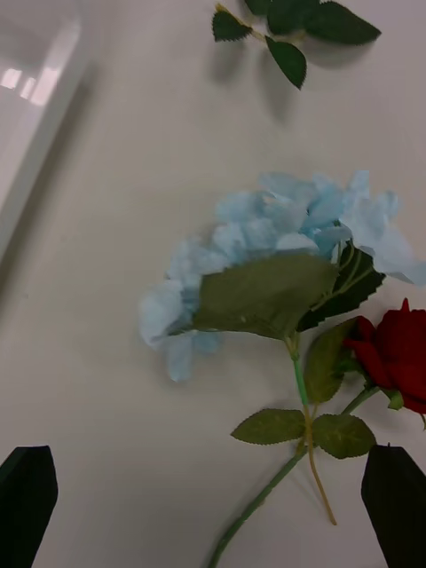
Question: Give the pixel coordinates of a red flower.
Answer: (400, 355)

